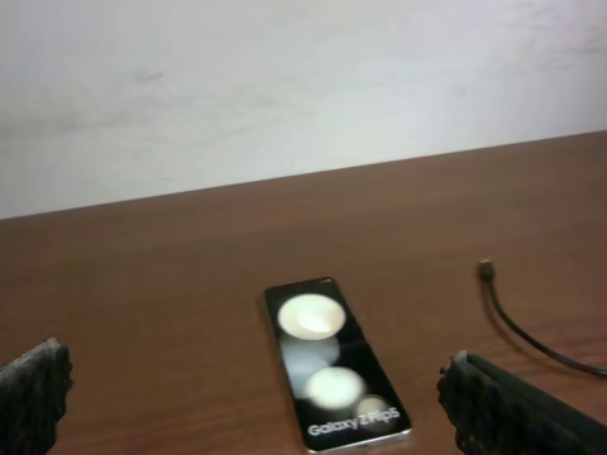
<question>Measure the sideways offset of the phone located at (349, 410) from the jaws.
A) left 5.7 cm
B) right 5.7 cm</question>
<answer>B</answer>
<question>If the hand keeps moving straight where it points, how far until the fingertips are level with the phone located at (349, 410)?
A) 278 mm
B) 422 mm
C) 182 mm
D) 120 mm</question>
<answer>D</answer>
